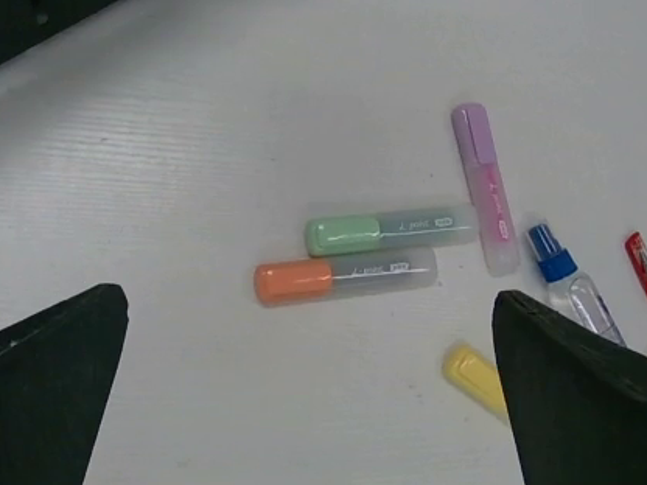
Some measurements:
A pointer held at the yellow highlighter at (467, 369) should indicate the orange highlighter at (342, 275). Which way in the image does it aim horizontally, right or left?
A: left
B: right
A
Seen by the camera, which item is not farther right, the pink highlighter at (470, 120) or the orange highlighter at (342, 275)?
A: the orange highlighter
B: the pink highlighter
A
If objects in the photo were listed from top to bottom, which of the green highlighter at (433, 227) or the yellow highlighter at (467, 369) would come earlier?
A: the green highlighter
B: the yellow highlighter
A
